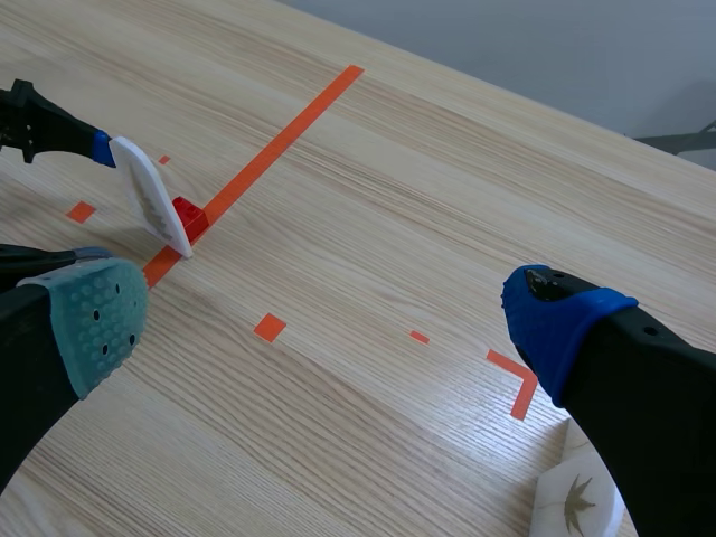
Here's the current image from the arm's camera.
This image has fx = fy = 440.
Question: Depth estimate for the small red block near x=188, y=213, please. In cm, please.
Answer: approx. 37.8 cm

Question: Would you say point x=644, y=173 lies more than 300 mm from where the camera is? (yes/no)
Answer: yes

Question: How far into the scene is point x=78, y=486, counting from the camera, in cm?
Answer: approx. 28.7 cm

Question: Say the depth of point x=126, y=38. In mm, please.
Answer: approx. 529 mm

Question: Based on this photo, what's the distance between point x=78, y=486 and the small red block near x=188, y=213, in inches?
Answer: approx. 8.5 in

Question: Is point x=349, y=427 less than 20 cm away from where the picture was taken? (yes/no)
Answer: no

